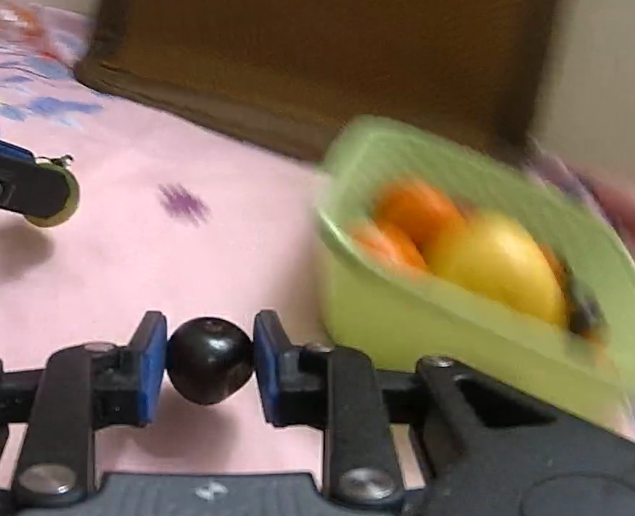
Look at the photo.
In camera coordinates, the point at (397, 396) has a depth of 9.6 cm.
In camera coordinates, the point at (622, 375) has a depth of 18.2 cm.
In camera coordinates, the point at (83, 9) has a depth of 43.8 cm.
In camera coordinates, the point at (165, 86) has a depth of 39.8 cm.
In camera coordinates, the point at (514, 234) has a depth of 20.4 cm.
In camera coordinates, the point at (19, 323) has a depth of 17.1 cm.
